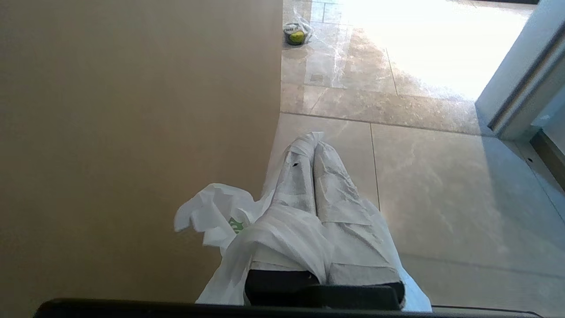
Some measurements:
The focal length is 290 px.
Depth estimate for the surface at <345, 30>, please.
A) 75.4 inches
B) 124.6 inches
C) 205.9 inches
A
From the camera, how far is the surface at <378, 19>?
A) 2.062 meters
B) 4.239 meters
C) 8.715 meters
A
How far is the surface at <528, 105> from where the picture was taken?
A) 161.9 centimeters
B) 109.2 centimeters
B
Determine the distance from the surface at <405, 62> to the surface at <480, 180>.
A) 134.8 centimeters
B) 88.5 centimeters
B
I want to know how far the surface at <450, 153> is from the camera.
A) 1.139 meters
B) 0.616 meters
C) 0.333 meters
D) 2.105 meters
A
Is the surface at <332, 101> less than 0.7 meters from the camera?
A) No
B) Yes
A
